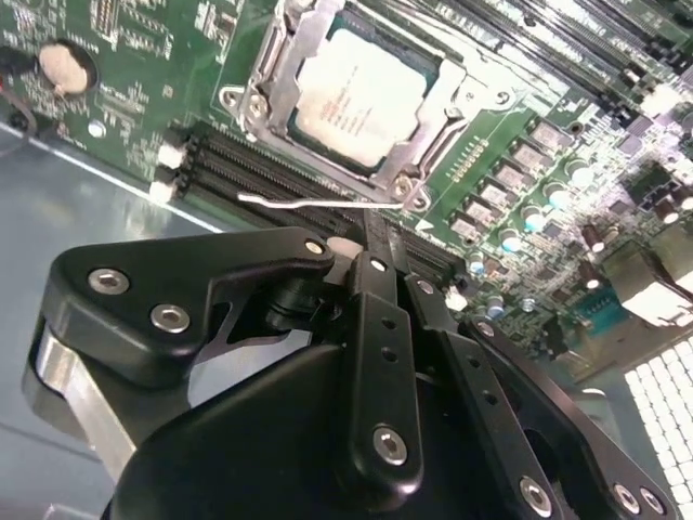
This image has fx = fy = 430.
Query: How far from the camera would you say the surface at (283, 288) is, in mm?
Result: Close to 106 mm.
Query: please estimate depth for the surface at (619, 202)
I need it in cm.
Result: Close to 18.3 cm.
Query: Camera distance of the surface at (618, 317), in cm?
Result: Maybe 20.9 cm.
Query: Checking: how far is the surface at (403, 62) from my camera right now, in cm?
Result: 15.5 cm from the camera.
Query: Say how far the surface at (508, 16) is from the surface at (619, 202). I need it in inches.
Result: 3.7 in or so.
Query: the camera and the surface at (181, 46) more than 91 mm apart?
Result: Yep
